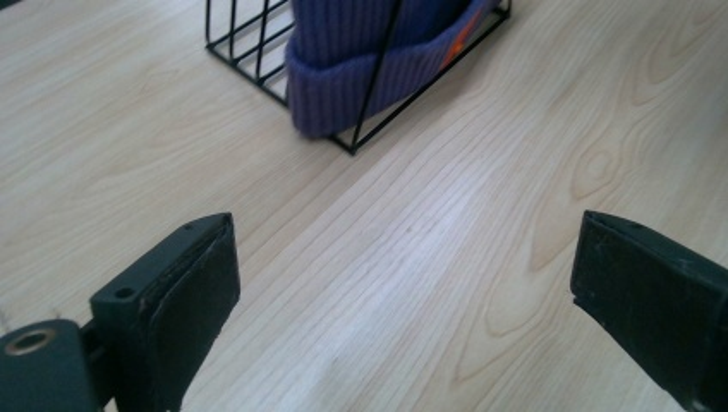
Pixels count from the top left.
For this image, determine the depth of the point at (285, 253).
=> roughly 20.7cm
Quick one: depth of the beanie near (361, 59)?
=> roughly 20.0cm
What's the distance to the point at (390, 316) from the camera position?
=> roughly 18.8cm
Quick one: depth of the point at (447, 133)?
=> roughly 24.7cm
